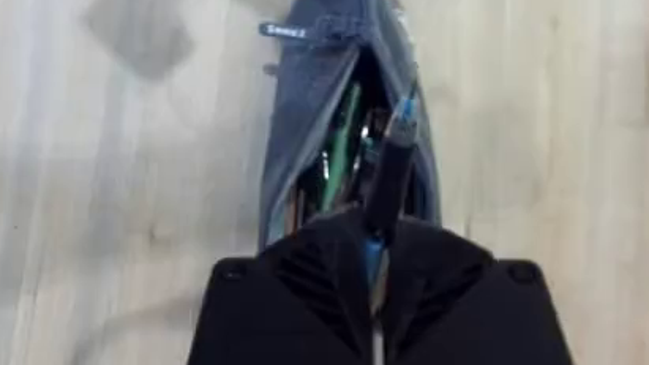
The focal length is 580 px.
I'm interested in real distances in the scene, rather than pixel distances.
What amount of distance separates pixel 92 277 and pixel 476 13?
1.043 feet

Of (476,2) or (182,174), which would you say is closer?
(182,174)

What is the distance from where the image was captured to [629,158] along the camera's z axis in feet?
1.375

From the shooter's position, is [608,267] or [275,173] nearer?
[275,173]

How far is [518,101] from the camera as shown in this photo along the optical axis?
1.360 feet

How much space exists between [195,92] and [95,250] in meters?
0.119

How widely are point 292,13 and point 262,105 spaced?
0.209 feet

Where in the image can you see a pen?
(390, 169)

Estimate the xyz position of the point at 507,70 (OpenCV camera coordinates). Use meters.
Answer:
(0.135, -0.083, 0.416)

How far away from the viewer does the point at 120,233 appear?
0.378 meters

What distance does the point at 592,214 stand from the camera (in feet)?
1.349

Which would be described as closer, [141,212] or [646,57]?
[141,212]

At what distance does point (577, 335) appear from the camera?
400 mm

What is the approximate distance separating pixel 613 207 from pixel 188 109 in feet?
1.023

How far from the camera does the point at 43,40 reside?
1.263 ft

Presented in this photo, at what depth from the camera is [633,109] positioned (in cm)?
42.4

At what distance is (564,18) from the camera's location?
0.425 m

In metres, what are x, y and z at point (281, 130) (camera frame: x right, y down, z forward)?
(-0.024, -0.030, 0.337)
